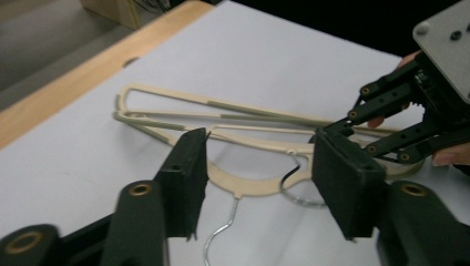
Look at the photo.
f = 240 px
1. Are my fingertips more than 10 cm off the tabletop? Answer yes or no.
Yes.
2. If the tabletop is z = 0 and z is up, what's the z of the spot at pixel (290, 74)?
Around 0.0 cm.
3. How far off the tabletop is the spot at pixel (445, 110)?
Around 12.8 cm.
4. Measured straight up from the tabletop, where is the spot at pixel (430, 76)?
Around 13.6 cm.
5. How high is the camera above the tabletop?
Around 25.2 cm.
